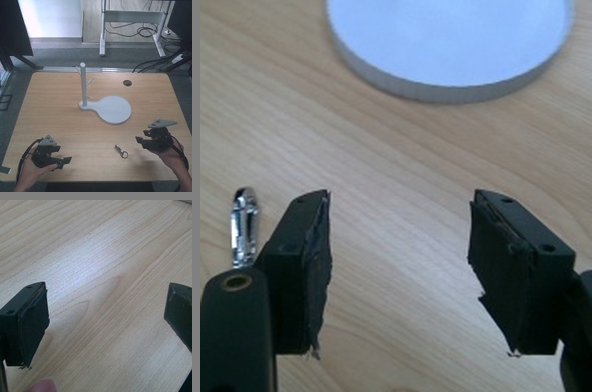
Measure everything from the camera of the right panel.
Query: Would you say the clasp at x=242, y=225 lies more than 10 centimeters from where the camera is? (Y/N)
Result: Y
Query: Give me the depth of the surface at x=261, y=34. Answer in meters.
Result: approximately 0.258 meters
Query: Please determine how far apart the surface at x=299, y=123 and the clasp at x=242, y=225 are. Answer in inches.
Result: approximately 3.2 inches
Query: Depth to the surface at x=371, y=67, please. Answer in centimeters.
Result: approximately 23.0 centimeters
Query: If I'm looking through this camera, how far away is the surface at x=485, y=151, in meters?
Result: approximately 0.219 meters
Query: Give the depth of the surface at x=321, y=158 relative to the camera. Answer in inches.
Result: approximately 8.4 inches
